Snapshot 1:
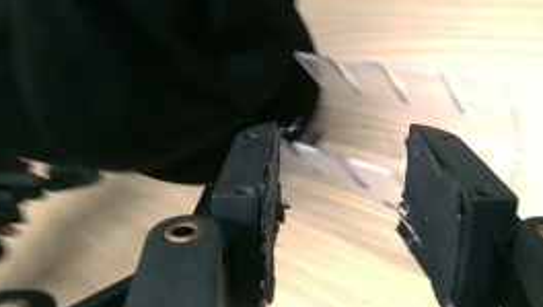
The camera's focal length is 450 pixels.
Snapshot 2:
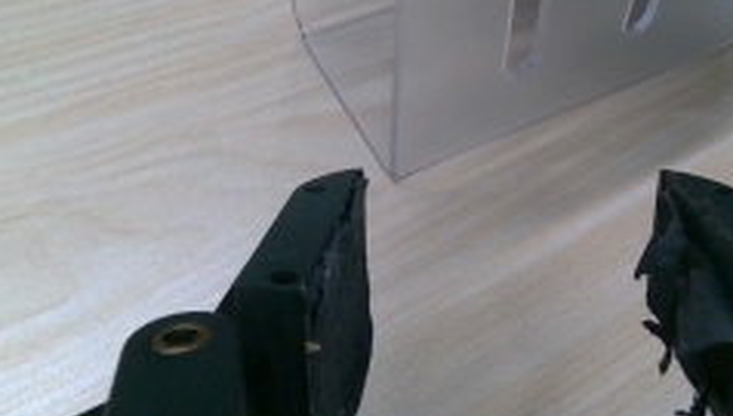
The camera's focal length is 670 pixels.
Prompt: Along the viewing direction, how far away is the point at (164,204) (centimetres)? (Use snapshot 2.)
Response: 18.7 centimeters.

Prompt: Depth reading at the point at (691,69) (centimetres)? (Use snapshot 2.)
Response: 21.3 centimeters.

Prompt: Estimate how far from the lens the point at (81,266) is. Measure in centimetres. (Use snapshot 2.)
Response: 17.7 centimeters.

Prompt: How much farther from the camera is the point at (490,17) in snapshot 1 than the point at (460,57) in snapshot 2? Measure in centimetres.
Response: 16.6 centimeters.

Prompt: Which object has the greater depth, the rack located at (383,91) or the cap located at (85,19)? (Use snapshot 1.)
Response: The rack.

